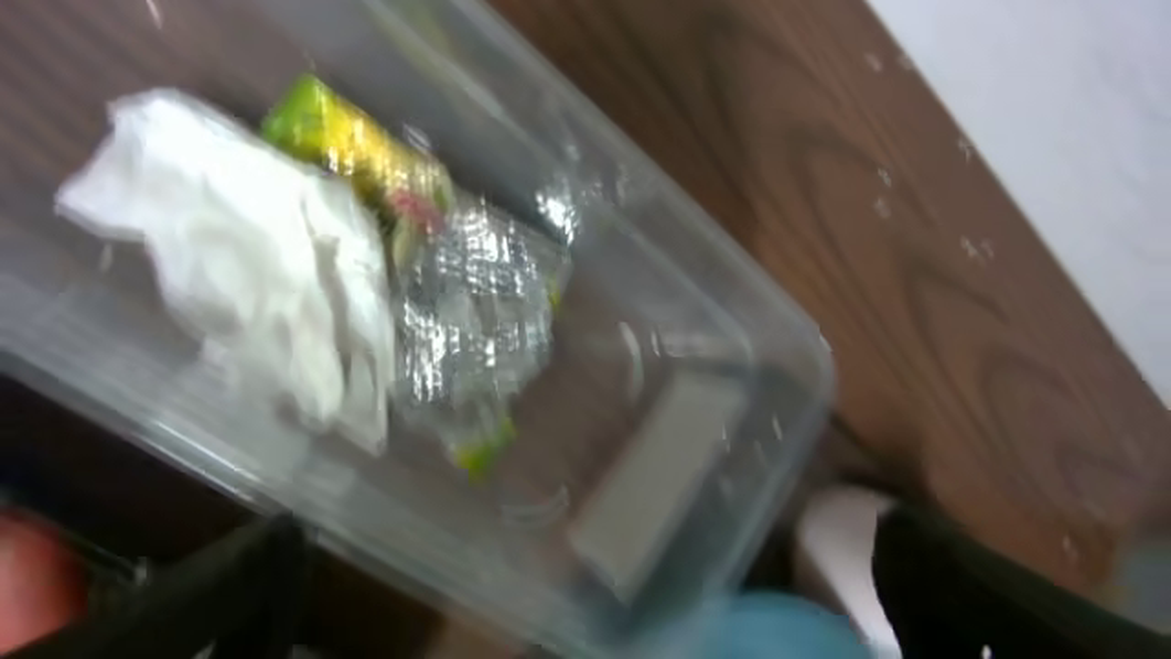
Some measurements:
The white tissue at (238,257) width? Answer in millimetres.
78 millimetres.
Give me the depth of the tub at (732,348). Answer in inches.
8.6 inches.
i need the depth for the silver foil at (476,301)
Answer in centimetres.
23.7 centimetres.
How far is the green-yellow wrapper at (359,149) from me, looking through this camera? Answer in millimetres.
210 millimetres.
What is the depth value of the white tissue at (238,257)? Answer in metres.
0.197 metres.
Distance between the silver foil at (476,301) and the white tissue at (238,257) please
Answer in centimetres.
8.4 centimetres.
